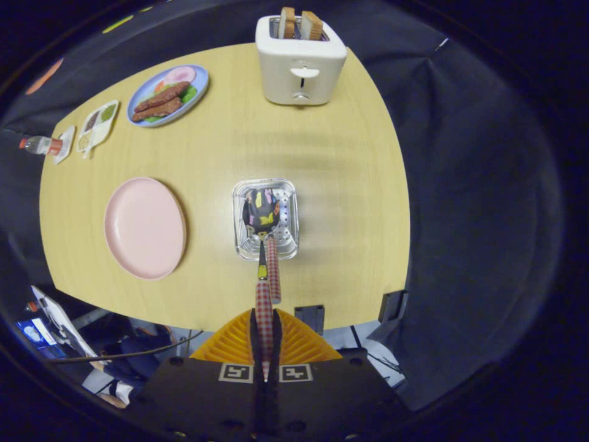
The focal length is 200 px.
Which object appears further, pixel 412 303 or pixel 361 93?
pixel 412 303

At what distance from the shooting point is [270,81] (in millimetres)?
226

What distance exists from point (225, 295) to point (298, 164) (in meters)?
0.298

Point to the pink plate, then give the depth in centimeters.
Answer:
(145, 228), 29.8 centimeters

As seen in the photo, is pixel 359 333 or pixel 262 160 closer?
pixel 262 160

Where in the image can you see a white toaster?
(300,64)

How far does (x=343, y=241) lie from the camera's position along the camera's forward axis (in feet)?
1.103

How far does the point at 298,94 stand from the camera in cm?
25.6

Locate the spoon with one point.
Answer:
(262,212)

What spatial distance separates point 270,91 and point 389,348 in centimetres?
143.3

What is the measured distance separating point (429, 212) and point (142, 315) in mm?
717

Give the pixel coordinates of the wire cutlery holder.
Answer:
[288, 242]

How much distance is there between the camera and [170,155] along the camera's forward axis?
0.980ft

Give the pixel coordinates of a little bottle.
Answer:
(41, 145)

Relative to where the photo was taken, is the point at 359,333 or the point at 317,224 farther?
the point at 359,333

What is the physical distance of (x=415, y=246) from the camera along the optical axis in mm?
359

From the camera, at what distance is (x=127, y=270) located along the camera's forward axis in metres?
0.266

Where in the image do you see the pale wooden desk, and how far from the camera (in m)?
(337, 184), 0.330 m

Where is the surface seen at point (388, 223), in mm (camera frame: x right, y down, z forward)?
(177, 5, 342)

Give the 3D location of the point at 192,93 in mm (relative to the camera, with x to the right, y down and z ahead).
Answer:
(-199, -312, 283)

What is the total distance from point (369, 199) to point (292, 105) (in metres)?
0.244

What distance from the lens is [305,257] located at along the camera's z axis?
33.2cm

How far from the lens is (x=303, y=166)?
32.3 cm
